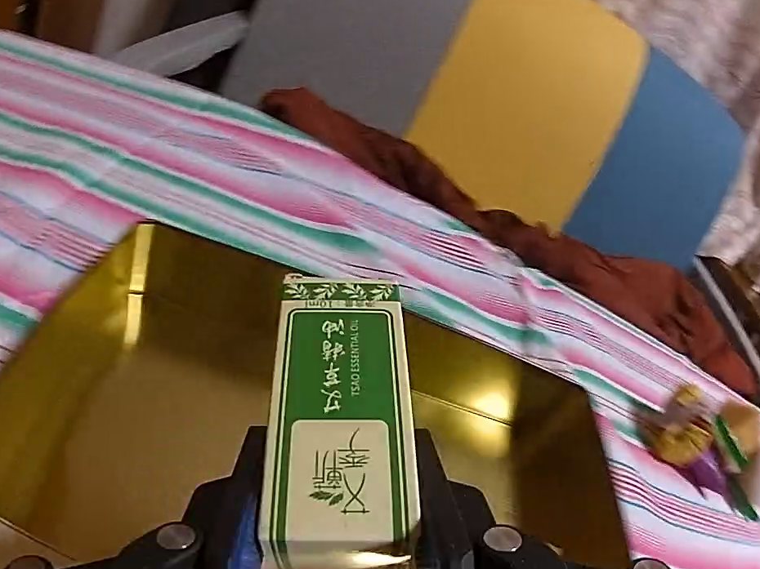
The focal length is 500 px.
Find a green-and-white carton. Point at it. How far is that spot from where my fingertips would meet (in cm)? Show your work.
Where the fingertips would meet: pixel (333, 440), depth ≈ 13.1 cm
Green-and-white carton: pixel (341, 500), depth ≈ 9.0 cm
Ahead = object depth − fingertip depth = 9.0 − 13.1 = -4.1 cm
Right of the fingertips ≈ 0.1 cm
Down from the fingertips ≈ 0.1 cm
Distance = √(ahead² + right² + down²) = √((-4.1)² + 0.1² + 0.1²) = 4.1 cm
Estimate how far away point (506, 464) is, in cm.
28.0
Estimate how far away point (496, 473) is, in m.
0.27
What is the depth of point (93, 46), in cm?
115.1
